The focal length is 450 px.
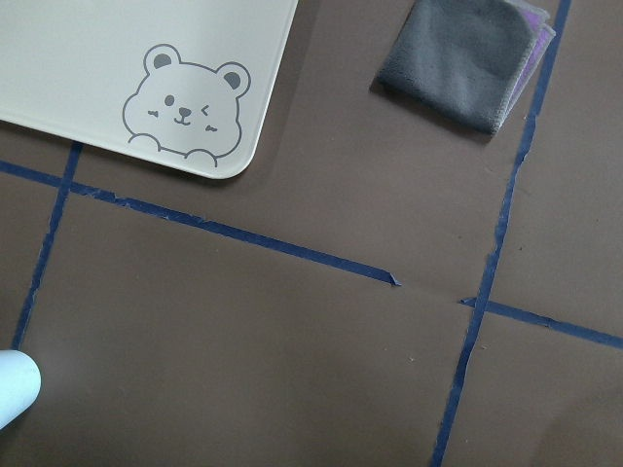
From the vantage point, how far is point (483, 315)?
1.326 ft

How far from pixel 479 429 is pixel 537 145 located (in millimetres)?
261

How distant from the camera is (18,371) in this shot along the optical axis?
38.0cm

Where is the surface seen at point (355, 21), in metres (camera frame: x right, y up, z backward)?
(0.040, 0.195, -0.418)

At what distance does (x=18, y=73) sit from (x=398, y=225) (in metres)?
0.383

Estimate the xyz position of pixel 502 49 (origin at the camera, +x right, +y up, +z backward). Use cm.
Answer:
(17.0, 16.4, -40.3)

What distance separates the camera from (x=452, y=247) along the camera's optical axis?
1.335ft

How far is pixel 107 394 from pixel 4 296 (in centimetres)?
13.2

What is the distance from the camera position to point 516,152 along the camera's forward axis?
0.409 metres

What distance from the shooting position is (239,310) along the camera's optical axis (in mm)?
409

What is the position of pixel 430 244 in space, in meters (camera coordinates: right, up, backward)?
(0.107, -0.012, -0.408)

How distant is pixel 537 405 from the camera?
0.399 m

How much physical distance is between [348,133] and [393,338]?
190mm

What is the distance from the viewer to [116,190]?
1.364 ft

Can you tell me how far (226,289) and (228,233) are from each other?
0.169ft

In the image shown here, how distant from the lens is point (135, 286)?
0.412m

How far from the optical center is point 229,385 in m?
0.407

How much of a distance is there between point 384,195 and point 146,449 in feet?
1.035
